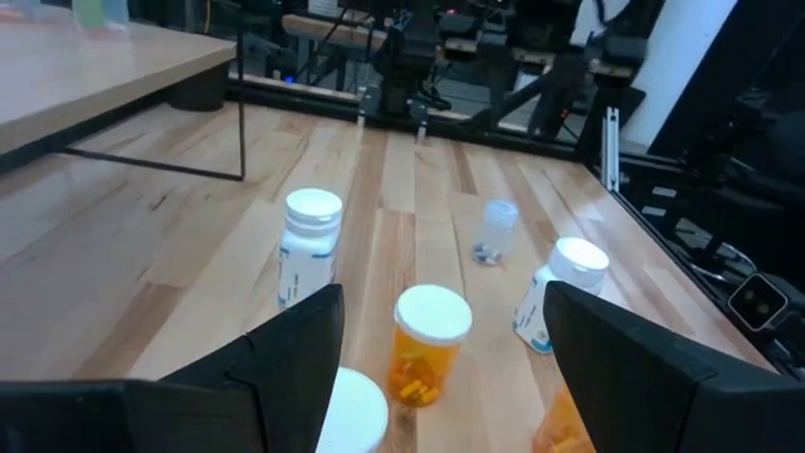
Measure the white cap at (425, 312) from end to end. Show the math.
True span ~ 4.3 cm
Edges: (398, 303), (470, 327)
Apparent span = sqrt((470 - 398)**2 + (327 - 303)**2) = 76 px
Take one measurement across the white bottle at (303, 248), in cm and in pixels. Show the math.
True span ~ 3.7 cm
Edges: (281, 246), (335, 253)
Apparent span = sqrt((335 - 281)**2 + (253 - 246)**2) = 54 px
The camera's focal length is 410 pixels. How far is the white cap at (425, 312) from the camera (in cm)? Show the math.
Depth = focal length * true span / apparent span = 410 * 4.3 / 76 = 23.2 cm
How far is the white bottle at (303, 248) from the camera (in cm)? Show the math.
Depth = focal length * true span / apparent span = 410 * 3.7 / 54 = 28.1 cm
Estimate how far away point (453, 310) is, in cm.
23.7
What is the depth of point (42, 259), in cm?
30.3
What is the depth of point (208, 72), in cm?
60.2
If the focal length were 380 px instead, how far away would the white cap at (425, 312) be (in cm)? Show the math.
Depth = focal length * true span / apparent span = 380 * 4.3 / 76 = 21.5 cm
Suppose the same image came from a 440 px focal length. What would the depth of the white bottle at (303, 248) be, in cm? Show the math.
Depth = focal length * true span / apparent span = 440 * 3.7 / 54 = 30.1 cm
